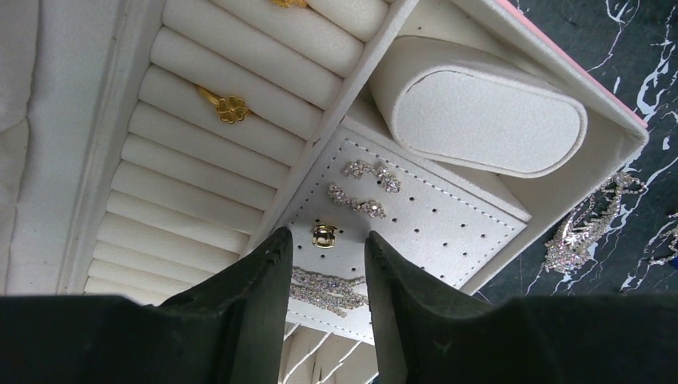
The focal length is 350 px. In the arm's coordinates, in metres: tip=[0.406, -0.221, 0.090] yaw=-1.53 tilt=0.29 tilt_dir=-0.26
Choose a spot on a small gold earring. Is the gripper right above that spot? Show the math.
Small gold earring: pixel (324, 234)
Spot straight below the gripper: (327, 236)
Offset right in the image ≈ -0.002 m
Offset up in the image ≈ 0.003 m
Image right, in the arm's axes = (cos(yaw), sin(yaw)) = (cos(-1.53), sin(-1.53)) = (0.041, -0.999)
Image up, in the arm's axes = (-sin(yaw), cos(yaw)) = (0.999, 0.041)
Move = offset right × image right + offset up × image up = -0.002 × (0.041, -0.999) + 0.003 × (0.999, 0.041) = (0.003, 0.002) m
New position = tip + move = (0.406, -0.221) + (0.003, 0.002) = (0.409, -0.219) m
Distance to move = √(0.003² + 0.002²) = 0.004 m
Lined up (within 0.02 m)? 0.004 < 0.02, so yes
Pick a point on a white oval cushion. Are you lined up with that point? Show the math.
White oval cushion: pixel (480, 113)
Spot straight below the gripper: (327, 236)
Offset right in the image ≈ 0.048 m
Offset up in the image ≈ 0.058 m
Image right, in the arm's axes = (cos(yaw), sin(yaw)) = (cos(-1.53), sin(-1.53)) = (0.041, -0.999)
Image up, in the arm's axes = (-sin(yaw), cos(yaw)) = (0.999, 0.041)
Move = offset right × image right + offset up × image up = 0.048 × (0.041, -0.999) + 0.058 × (0.999, 0.041) = (0.060, -0.046) m
New position = tip + move = (0.406, -0.221) + (0.060, -0.046) = (0.466, -0.267) m
Distance to move = √(0.060² + (-0.046)²) = 0.076 m
Lined up (within 0.02 m)? 0.076 ≥ 0.02, so no
